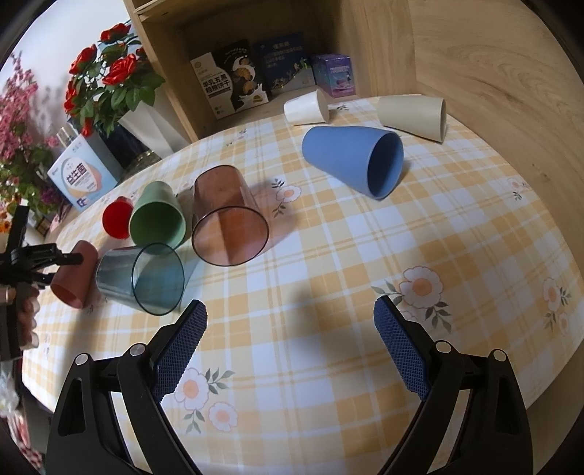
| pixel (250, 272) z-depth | 21.4 cm. |
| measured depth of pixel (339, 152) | 21.1 cm. |
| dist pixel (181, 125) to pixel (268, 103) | 27.4 cm. |
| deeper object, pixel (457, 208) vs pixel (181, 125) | Pixel (181, 125). |
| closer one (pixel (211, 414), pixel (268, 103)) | Pixel (211, 414). |
